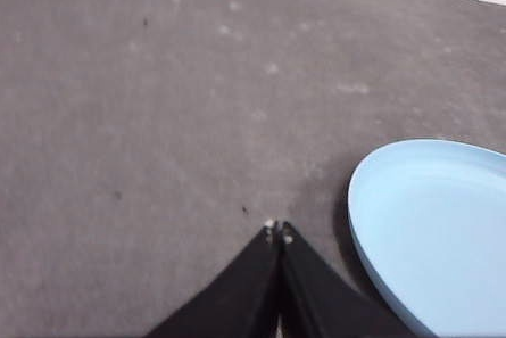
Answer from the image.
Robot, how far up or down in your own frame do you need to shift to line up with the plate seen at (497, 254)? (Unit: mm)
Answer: 113 millimetres down.
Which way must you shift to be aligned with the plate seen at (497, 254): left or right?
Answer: Right.
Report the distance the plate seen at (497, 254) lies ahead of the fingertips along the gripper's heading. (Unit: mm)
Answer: 165 millimetres.
